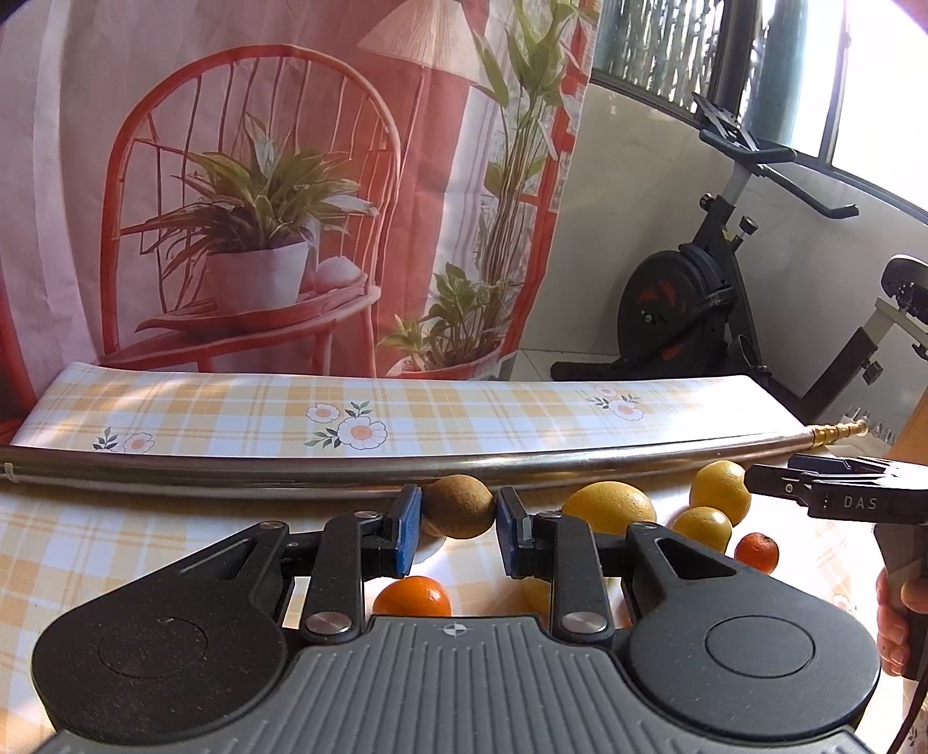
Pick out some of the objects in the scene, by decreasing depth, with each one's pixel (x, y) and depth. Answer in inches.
- black exercise bike: [686, 312]; 43.4 in
- printed fabric backdrop: [347, 188]; 20.3 in
- yellow fruit: [720, 485]; 10.9 in
- orange fruit: [758, 550]; 9.7 in
- yellow fruit: [709, 526]; 9.5 in
- long metal pole: [252, 478]; 9.5 in
- yellow fruit: [609, 507]; 9.4 in
- yellow fruit: [536, 592]; 8.1 in
- orange fruit: [414, 595]; 7.4 in

